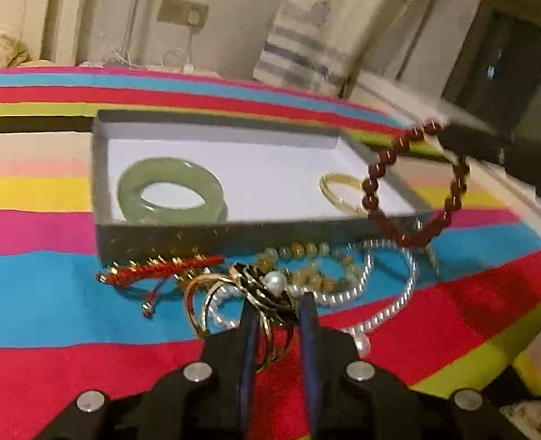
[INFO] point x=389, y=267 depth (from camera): 27.6 centimeters.
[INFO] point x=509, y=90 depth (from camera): 107.1 centimeters.
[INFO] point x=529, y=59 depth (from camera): 100.8 centimeters.
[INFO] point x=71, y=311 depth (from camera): 16.1 centimeters.
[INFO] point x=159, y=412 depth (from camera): 6.3 centimeters.
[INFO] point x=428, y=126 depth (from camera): 18.7 centimeters.
